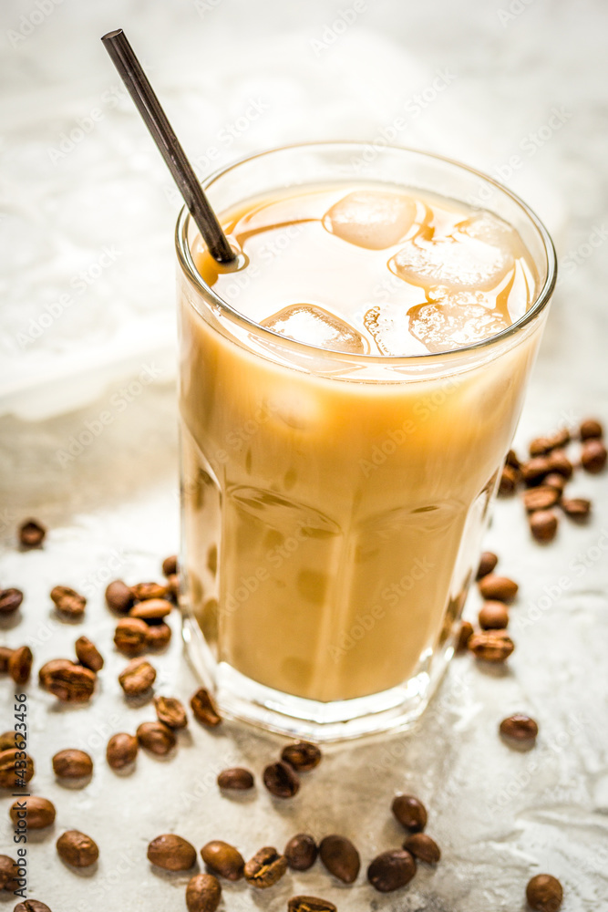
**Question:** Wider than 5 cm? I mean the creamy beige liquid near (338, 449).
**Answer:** yes

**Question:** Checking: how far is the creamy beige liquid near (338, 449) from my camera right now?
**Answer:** 32.0 cm

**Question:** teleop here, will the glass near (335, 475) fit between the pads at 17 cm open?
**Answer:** yes

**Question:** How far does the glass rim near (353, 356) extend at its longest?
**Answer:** 8.0 cm

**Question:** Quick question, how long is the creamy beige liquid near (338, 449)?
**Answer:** 11.3 cm

